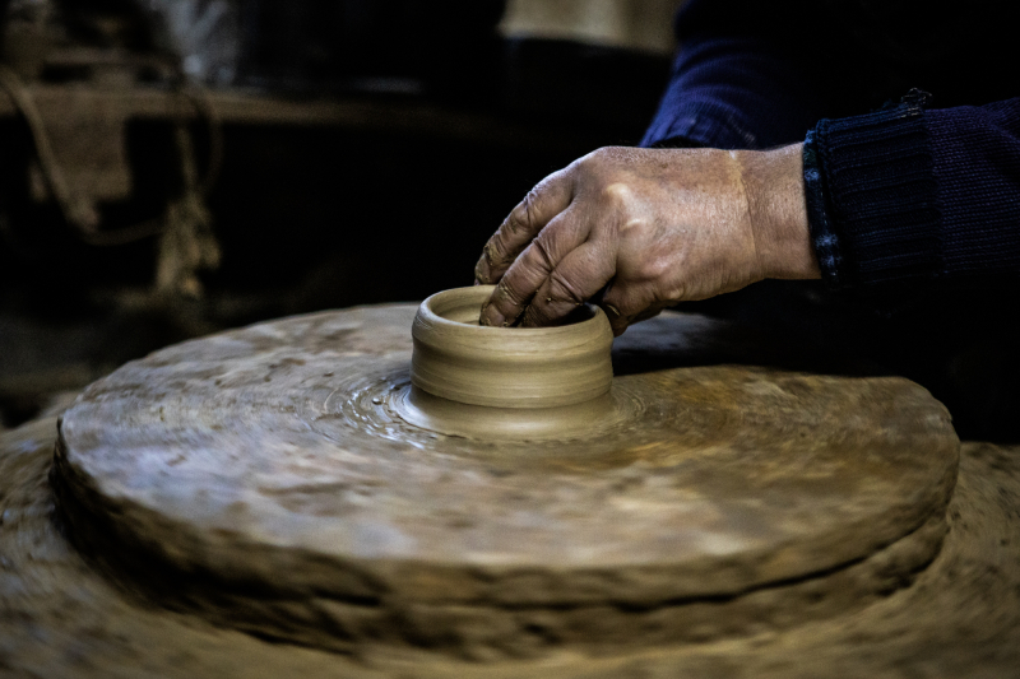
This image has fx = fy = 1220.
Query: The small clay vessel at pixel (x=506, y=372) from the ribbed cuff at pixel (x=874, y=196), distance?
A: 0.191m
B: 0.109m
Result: A
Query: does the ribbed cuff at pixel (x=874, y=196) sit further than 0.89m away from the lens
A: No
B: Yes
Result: A
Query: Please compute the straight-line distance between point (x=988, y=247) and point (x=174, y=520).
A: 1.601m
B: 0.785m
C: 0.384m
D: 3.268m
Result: C
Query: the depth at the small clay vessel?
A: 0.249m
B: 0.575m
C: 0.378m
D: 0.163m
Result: B
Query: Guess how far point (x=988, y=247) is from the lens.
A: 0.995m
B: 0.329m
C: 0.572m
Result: C
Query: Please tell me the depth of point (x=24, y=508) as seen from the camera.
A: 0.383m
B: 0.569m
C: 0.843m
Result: B
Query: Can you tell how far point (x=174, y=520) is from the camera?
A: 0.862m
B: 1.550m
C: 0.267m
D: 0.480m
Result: D
